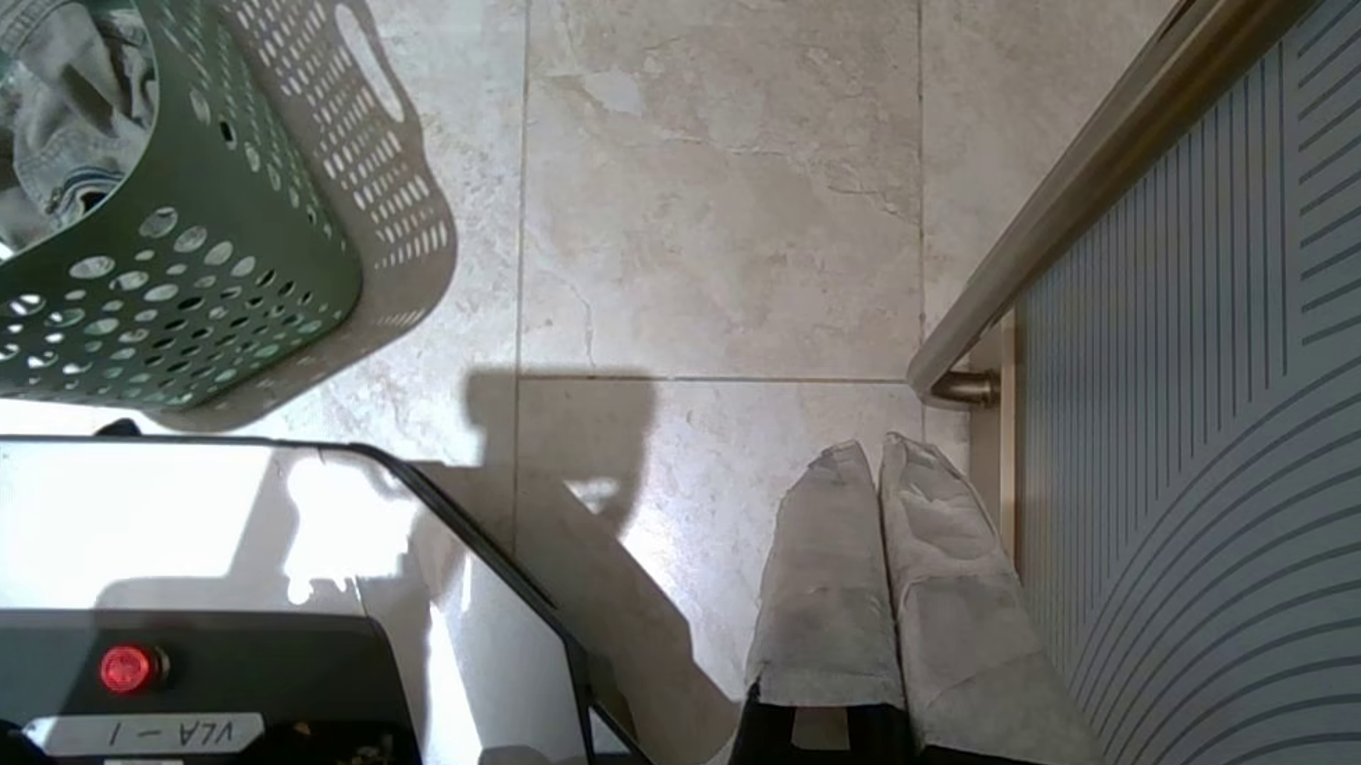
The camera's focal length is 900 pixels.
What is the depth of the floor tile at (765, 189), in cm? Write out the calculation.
Actual size ≈ 32.2 cm
Edges: (526, 189), (917, 189)
Size in pixels = 917 - 526 = 391 px
Distance from the camera = focal length × actual size / size in pixels = 900 × 32.2 / 391 = 74.1 cm
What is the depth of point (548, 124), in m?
0.734
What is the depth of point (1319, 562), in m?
0.287
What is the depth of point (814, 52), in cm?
74.6
